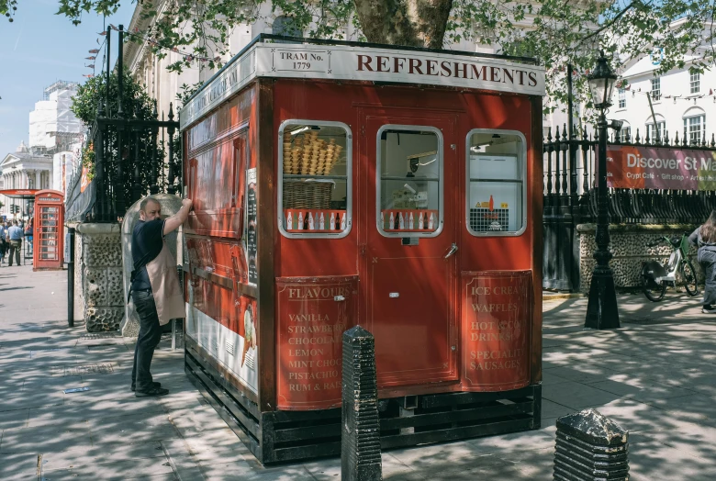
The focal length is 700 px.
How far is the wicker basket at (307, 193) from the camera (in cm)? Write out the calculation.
Endpoints: (283, 194), (331, 195)
Real span ~ 36.1 cm
Span in the image = sqrt((331 - 283)**2 + (195 - 194)**2) = 48 px
Distance from the camera = focal length * real span / span in the image = 700 * 36.1 / 48 = 526.5 cm
